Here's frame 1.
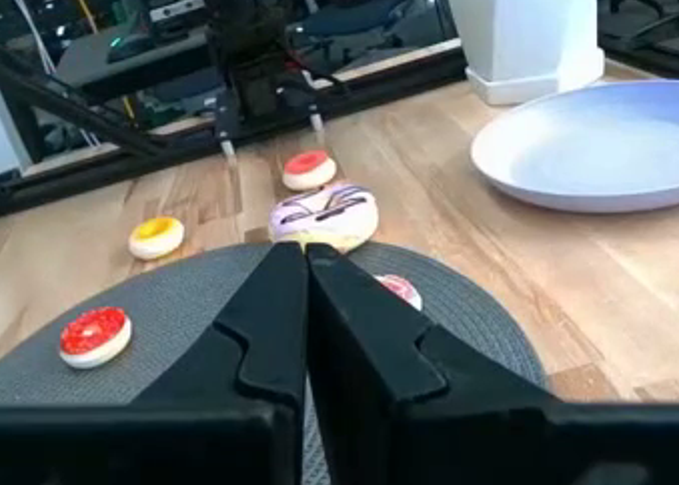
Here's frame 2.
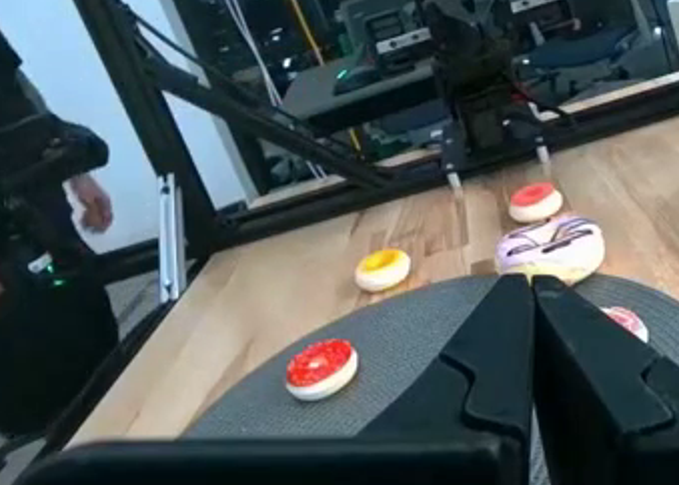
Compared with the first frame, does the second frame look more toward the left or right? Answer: left
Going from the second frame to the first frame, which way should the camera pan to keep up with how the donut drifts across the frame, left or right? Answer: left
